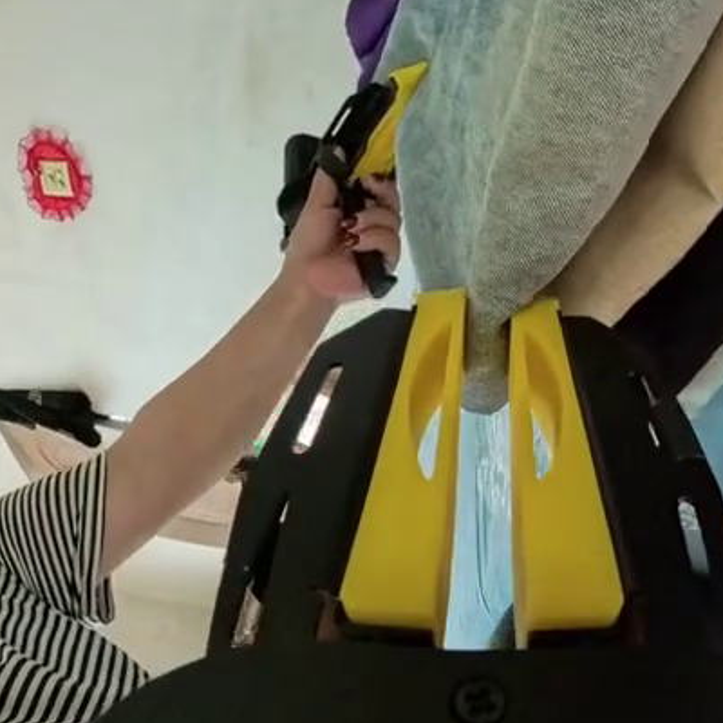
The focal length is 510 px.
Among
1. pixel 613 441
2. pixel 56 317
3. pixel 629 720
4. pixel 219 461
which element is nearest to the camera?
pixel 629 720

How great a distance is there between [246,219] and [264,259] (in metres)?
0.130

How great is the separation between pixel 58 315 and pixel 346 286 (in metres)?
1.675

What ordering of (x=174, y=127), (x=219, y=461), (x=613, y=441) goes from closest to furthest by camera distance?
1. (x=613, y=441)
2. (x=219, y=461)
3. (x=174, y=127)

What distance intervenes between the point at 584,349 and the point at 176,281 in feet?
5.170

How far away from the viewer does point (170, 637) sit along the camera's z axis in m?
3.453

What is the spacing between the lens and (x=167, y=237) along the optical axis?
4.645 feet

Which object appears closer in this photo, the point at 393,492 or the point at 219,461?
the point at 393,492

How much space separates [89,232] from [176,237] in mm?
295

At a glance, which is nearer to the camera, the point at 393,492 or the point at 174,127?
the point at 393,492

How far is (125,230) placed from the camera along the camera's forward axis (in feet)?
4.623

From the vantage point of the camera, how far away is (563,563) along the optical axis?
0.210 ft

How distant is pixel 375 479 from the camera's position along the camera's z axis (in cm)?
8.0

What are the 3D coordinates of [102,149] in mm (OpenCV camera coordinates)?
(-721, -537, 1237)

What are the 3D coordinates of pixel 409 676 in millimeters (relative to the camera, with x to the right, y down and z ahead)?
(4, 35, 51)

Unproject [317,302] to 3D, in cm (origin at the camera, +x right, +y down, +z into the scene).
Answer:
(-3.6, -4.7, 41.3)

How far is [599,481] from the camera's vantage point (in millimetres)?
72

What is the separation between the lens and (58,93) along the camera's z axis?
113.0 cm

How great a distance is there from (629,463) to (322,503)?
0.048 meters

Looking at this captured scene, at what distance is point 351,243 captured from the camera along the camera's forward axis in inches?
15.52

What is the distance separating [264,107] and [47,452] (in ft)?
7.253

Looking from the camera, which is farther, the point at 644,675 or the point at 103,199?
the point at 103,199

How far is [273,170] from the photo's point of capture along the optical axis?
48.92 inches
